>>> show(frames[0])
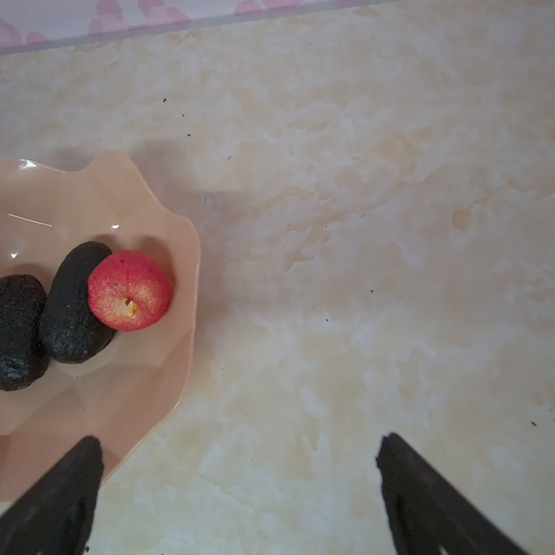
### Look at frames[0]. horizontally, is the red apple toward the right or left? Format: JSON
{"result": "left"}

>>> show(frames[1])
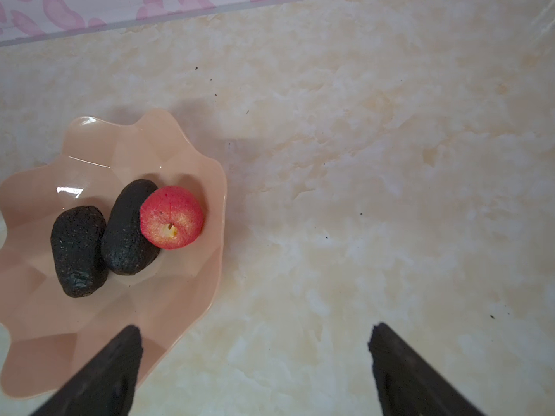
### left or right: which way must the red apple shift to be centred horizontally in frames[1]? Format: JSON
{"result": "right"}

